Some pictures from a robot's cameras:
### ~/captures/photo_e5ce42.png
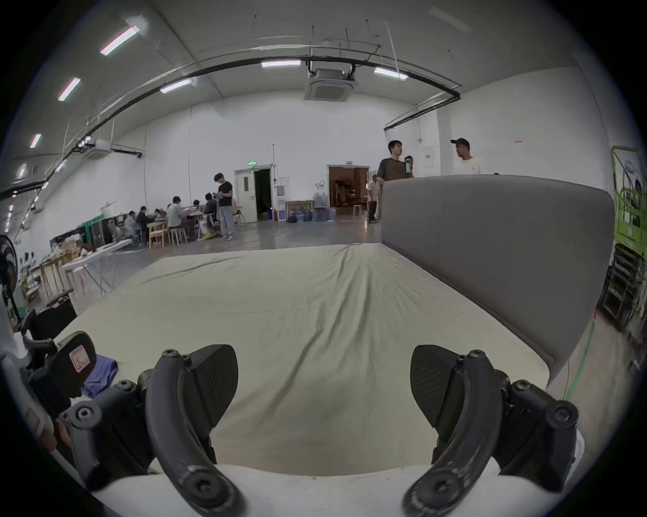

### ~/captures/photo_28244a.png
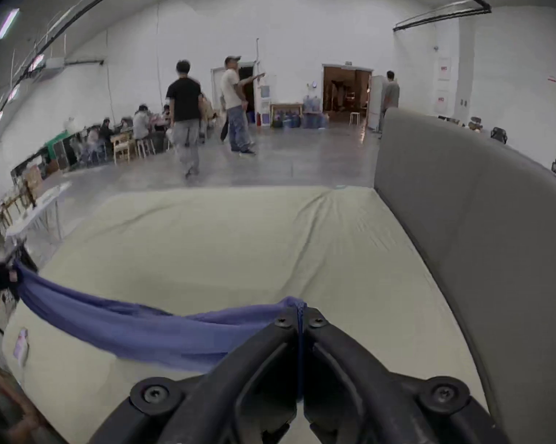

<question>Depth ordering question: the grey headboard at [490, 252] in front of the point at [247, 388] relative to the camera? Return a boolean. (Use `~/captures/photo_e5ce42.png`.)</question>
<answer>false</answer>
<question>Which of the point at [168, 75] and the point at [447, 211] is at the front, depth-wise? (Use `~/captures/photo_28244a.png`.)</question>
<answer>the point at [447, 211]</answer>
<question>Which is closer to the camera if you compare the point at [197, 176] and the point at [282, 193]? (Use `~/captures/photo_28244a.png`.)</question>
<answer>the point at [282, 193]</answer>
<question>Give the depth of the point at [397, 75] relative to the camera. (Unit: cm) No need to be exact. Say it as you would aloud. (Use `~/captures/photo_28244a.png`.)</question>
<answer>four hundred ninety-three centimetres</answer>
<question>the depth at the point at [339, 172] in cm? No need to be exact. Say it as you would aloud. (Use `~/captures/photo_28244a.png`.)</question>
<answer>two hundred eighty-one centimetres</answer>
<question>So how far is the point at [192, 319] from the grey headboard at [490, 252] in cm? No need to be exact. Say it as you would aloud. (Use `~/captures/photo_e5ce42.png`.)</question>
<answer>one hundred eleven centimetres</answer>
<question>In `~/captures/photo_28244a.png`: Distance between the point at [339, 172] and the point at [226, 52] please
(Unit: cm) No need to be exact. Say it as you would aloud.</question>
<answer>five hundred sixty-two centimetres</answer>
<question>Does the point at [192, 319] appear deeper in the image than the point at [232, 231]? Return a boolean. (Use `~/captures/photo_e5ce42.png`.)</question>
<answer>false</answer>
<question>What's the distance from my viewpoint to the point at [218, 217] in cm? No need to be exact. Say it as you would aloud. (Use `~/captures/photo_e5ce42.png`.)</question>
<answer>four hundred twenty-six centimetres</answer>
